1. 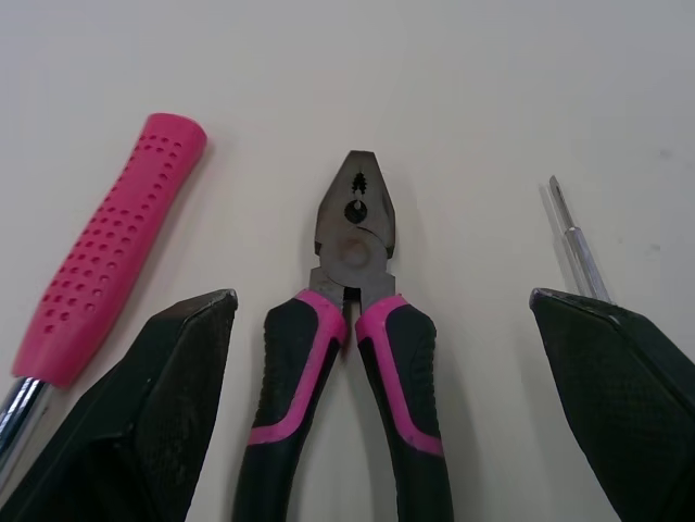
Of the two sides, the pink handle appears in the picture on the left.
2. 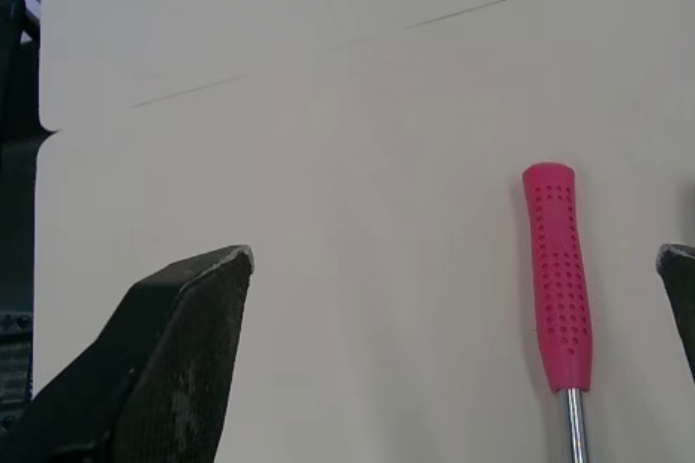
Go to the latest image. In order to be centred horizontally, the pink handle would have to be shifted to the left.
